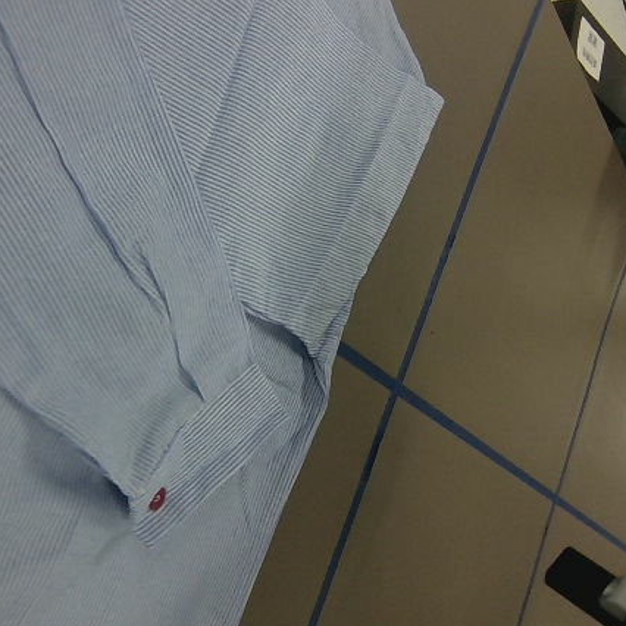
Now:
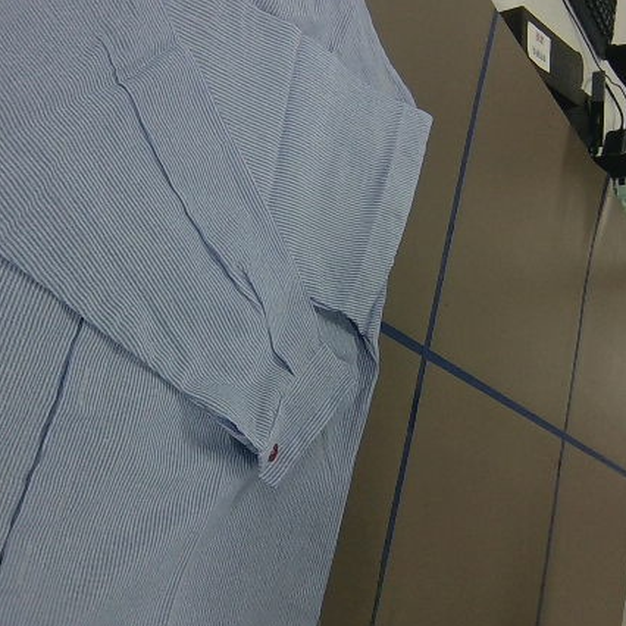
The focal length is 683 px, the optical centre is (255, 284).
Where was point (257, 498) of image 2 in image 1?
[132, 556]
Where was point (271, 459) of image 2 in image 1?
[152, 508]
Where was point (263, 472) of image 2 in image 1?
[139, 524]
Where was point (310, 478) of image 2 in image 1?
[213, 533]
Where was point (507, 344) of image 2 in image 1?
[502, 388]
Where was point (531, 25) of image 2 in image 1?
[584, 22]
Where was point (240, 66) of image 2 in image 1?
out of view
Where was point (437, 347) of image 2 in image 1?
[412, 382]
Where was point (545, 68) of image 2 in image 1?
[594, 75]
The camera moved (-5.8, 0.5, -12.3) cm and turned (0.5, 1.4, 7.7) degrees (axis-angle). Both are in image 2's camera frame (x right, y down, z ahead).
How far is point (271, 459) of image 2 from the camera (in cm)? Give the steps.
Match in image 1: (152, 508)
Lens distortion: small
With the camera's turn undone = (152, 508) rotated by (-0.5, -1.4, -7.7) degrees = (166, 528)
Parallax in x = 166 - 271 = -105 px
Pixels from centre = 166 - 255 = -89 px
Depth = (focal length * move right - pixels from centre * move ahead) / parallax = (683 * (-5.8) - (-89) * (-12.3)) / (-105) = (-3961.4 - 1094.7) / (-105) = -5056.1 / (-105) = 48.2 cm
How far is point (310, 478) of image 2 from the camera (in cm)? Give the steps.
Match in image 1: (213, 533)
Lens distortion: small
With the camera's turn undone = (213, 533) rotated by (-0.5, -1.4, -7.7) degrees = (230, 545)
Parallax in x = 230 - 310 = -80 px
Pixels from centre = 230 - 255 = -25 px
Depth = (focal length * move right - pixels from centre * move ahead) / parallax = (683 * (-5.8) - (-25) * (-12.3)) / (-80) = (-3961.4 - 307.5) / (-80) = -4268.9 / (-80) = 53.4 cm
